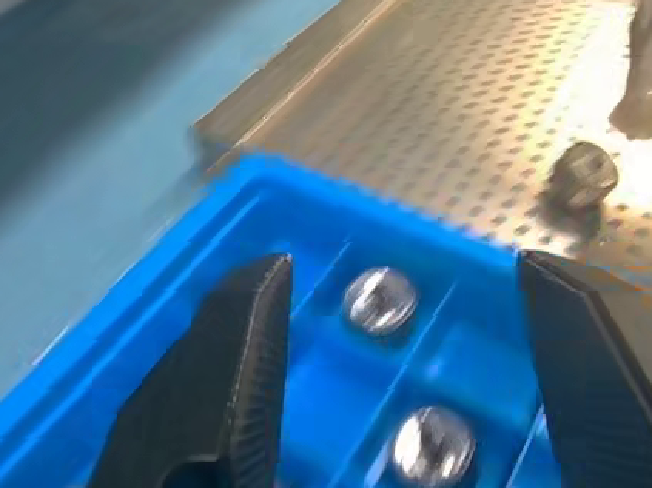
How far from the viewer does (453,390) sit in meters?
0.26

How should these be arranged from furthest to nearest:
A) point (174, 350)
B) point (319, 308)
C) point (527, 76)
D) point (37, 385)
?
point (527, 76) > point (319, 308) > point (37, 385) > point (174, 350)

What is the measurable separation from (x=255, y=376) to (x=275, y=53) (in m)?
0.39

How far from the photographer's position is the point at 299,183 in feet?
1.02

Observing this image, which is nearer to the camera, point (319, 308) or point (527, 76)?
point (319, 308)

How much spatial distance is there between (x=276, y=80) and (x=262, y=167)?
0.457 ft

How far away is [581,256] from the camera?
0.32m

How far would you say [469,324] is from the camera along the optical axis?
28.5 cm

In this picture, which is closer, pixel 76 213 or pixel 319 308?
pixel 319 308

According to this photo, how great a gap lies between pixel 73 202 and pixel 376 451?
268 mm

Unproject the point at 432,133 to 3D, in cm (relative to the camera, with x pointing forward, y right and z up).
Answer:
(40.0, 7.2, 7.4)

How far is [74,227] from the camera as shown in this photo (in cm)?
38.8

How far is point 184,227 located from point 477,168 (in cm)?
18.8

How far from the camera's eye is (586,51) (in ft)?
1.44

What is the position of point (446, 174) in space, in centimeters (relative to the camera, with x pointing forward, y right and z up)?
(37.4, 7.6, 4.3)

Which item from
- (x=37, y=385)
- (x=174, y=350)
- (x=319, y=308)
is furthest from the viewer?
(x=319, y=308)

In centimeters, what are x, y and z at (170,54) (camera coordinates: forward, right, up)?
(49.4, -12.9, 15.7)

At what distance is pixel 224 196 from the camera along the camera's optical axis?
0.31 metres

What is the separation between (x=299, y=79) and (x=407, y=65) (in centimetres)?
8.3

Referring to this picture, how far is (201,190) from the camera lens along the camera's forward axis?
0.39m

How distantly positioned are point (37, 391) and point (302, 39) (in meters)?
0.31

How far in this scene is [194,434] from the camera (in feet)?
0.21

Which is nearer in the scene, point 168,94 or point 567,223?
point 567,223
